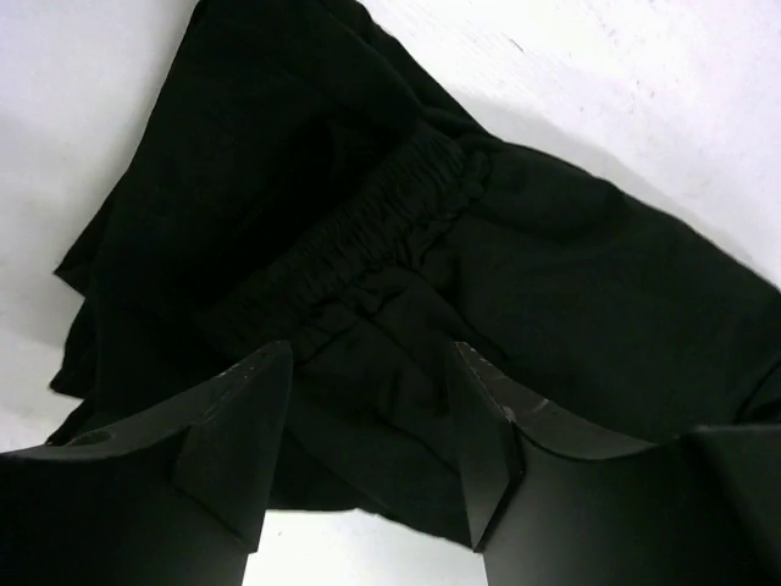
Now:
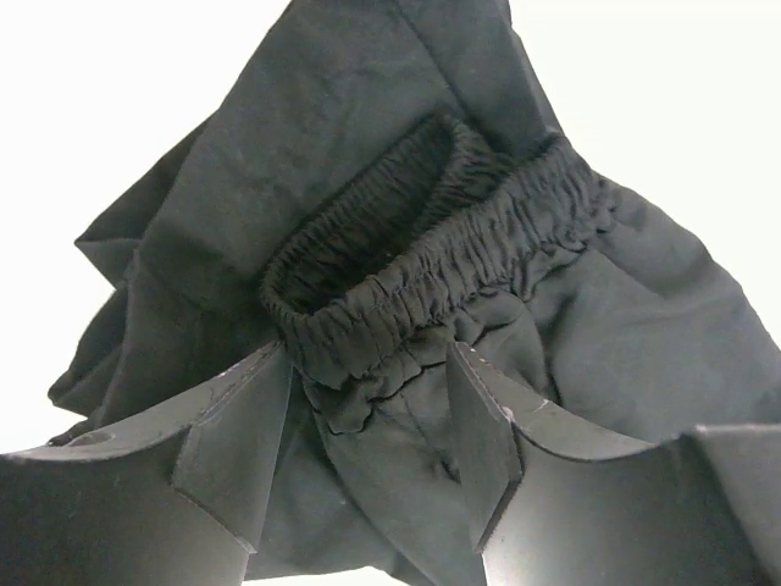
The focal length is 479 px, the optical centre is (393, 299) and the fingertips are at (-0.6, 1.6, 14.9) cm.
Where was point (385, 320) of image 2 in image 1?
[276, 303]
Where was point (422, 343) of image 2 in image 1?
[323, 317]
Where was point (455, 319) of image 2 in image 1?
[352, 294]
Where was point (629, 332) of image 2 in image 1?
[529, 280]
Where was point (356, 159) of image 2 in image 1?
[257, 170]
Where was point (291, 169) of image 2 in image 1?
[203, 190]
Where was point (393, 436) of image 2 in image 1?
[317, 391]
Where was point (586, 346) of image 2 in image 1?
[490, 299]
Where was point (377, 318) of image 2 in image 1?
[269, 303]
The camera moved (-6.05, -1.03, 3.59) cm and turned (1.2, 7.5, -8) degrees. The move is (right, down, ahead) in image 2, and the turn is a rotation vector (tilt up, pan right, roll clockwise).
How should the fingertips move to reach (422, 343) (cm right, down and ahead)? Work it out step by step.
Match in image 1: (323, 317)
Lens distortion: small
Without the rotation = (323, 317) rotated by (-1.2, -7.5, 8) degrees = (255, 313)
Parallax in x = 255 - 422 = -167 px
Pixels from centre = 255 - 393 = -138 px
Depth = (focal length * move right - pixels from centre * move ahead) / parallax = (479 * (-6.05) - (-138) * 3.59) / (-167) = (-2897.95 - (-495.42)) / (-167) = -2402.53 / (-167) = 14.4 cm
Right of the camera = (x - centre x) * depth / focal length = (422 - 393) * 14.4 / 479 = 0.9 cm
Down from the camera = (y - centre y) * depth / focal length = (343 - 299) * 14.4 / 479 = 1.3 cm
Offset = (right, down, depth) - fingertips = (0.9, 1.3, 14.4) - (-0.6, 1.6, 14.9) = (1.5, -0.3, -0.5) cm
Would closing now pinch that exact spot? yes
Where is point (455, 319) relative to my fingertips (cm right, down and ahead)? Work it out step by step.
Match in image 1: (352, 294)
Lens distortion: small
Without the rotation = (352, 294) rotated by (-1.2, -7.5, 8) degrees = (288, 294)
Parallax in x = 288 - 455 = -167 px
Pixels from centre = 288 - 393 = -105 px
Depth = (focal length * move right - pixels from centre * move ahead) / parallax = (479 * (-6.05) - (-105) * 3.59) / (-167) = (-2897.95 - (-376.95)) / (-167) = -2521 / (-167) = 15.1 cm
Right of the camera = (x - centre x) * depth / focal length = (455 - 393) * 15.1 / 479 = 2.0 cm
Down from the camera = (y - centre y) * depth / focal length = (319 - 299) * 15.1 / 479 = 0.6 cm
Offset = (right, down, depth) - fingertips = (2.0, 0.6, 15.1) - (-0.6, 1.6, 14.9) = (2.6, -1.0, 0.2) cm
Would closing now pinch that exact spot? maybe
